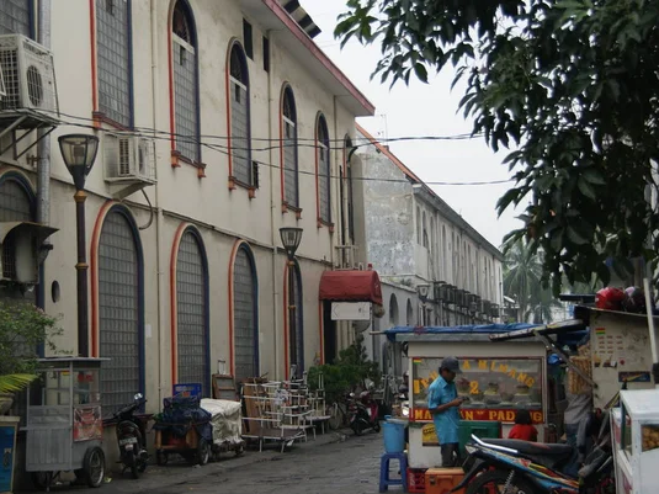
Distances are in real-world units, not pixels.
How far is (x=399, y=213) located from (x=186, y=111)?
2364 cm

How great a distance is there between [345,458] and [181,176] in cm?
606

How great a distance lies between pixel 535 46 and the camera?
9911mm

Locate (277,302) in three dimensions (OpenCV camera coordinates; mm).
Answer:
(-1237, 1325, 29097)

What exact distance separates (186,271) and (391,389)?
37.9 ft

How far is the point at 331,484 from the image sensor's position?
647 inches

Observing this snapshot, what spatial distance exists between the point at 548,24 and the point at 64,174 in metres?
9.76

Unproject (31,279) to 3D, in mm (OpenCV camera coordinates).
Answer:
(-3973, 427, 16189)

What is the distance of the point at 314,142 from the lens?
33123 mm

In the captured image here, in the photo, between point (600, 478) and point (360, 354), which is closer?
point (600, 478)

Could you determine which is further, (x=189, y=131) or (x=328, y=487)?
(x=189, y=131)

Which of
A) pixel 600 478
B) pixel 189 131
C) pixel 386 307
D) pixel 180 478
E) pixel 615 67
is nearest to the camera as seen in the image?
pixel 615 67

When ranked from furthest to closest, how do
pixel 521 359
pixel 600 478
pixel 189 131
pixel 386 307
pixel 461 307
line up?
pixel 461 307 > pixel 386 307 > pixel 189 131 > pixel 521 359 > pixel 600 478

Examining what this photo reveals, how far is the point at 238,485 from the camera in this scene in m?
16.7

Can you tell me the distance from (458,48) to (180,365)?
1358 centimetres

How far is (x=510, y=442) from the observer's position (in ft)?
39.9

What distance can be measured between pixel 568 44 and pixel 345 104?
28012 mm

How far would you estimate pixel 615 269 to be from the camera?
9.68m

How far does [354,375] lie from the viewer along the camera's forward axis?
28.8m

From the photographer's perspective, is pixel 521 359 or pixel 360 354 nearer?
pixel 521 359

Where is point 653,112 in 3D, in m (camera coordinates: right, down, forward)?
(2.76, -1.15, 10.42)

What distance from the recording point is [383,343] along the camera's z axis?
41399 mm

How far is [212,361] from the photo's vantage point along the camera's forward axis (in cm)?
2415
